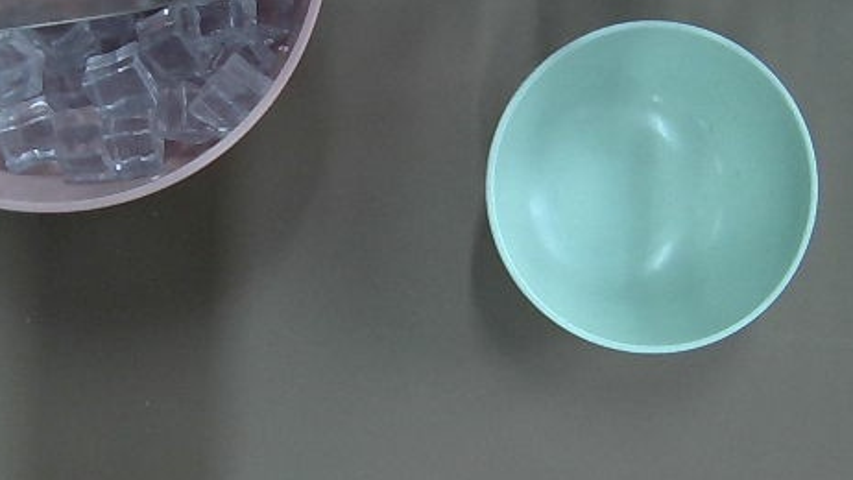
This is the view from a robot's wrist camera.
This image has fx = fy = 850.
**Question:** Measure the width of the green bowl from the image.
**Answer:** Around 135 millimetres.

